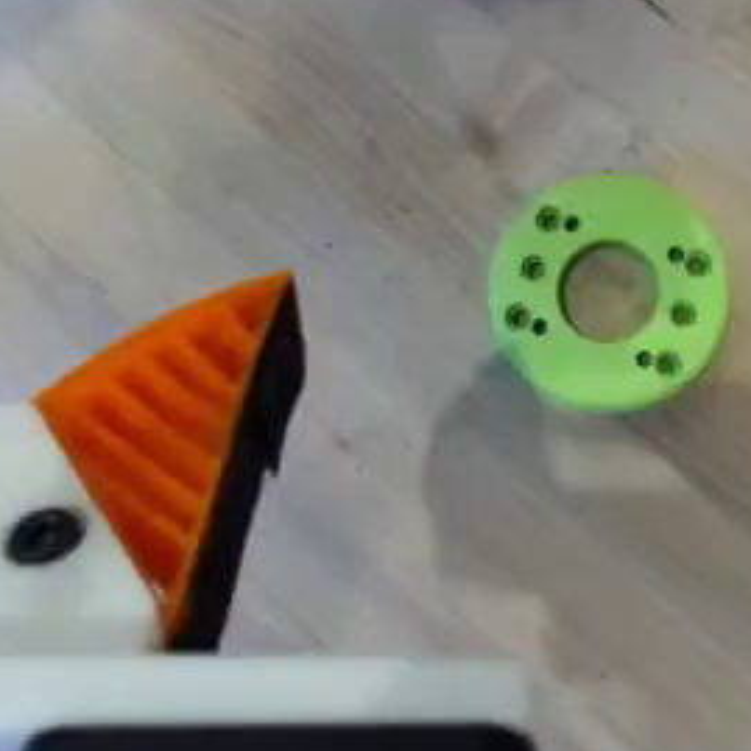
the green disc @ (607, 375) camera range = 37 cm
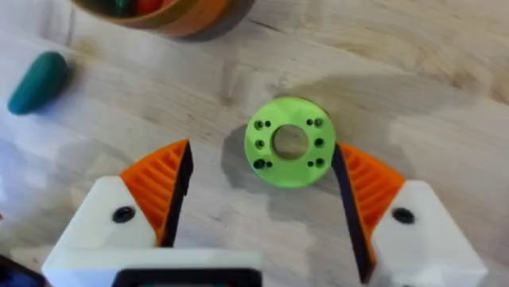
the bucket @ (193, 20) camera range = 25 cm
